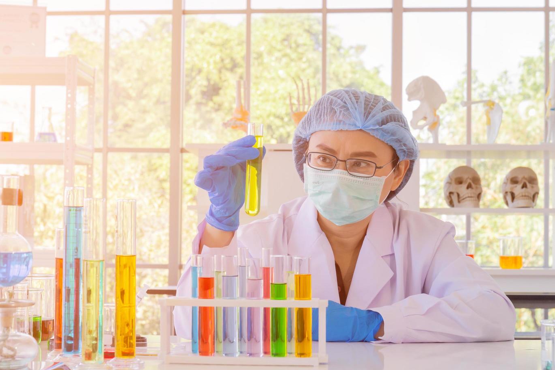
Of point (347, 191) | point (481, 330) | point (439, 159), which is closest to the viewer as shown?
point (481, 330)

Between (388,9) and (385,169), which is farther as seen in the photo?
(388,9)

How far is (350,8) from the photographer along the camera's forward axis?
3681 mm

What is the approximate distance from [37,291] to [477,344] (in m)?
0.93

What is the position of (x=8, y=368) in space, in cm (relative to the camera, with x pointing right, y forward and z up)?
(-42, 96, -29)

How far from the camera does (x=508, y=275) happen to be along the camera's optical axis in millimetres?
3011

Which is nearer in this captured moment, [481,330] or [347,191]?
[481,330]

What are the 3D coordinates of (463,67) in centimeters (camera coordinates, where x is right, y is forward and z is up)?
(108, 361, 68)

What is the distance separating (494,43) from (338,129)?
7.56 ft

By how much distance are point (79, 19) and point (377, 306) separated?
292cm

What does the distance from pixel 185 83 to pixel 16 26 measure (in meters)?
1.12

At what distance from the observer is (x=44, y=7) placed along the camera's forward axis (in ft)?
9.28

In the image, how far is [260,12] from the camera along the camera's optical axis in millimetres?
3698

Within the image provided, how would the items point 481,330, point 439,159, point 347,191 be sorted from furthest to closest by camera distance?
point 439,159, point 347,191, point 481,330

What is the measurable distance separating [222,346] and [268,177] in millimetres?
2014

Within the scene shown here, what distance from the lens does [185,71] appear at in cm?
377

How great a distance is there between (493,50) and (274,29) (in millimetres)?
1295

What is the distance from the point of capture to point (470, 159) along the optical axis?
3.60 meters

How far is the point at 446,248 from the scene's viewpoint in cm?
175

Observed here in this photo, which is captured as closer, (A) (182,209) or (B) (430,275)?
(B) (430,275)

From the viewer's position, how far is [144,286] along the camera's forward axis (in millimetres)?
1285

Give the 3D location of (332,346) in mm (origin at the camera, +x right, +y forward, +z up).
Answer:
(114, 1283, -335)

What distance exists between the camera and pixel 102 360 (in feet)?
3.33
